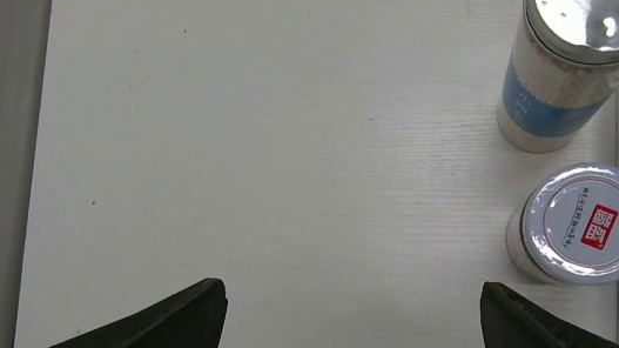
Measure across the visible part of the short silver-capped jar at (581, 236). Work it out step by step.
Actual size ~ 6.0 cm
Edges: (581, 164), (581, 283)
Size in pixels = 283 - 164 = 119 px
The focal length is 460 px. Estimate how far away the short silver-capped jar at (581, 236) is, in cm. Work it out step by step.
Distance from the camera = focal length * actual size / size in pixels = 460 * 6.0 / 119 = 23.2 cm
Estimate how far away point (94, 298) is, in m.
0.386
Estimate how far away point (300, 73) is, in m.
0.363
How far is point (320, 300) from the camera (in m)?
0.347
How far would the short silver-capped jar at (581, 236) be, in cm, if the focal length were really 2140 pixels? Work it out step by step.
Distance from the camera = focal length * actual size / size in pixels = 2140 * 6.0 / 119 = 107.9 cm
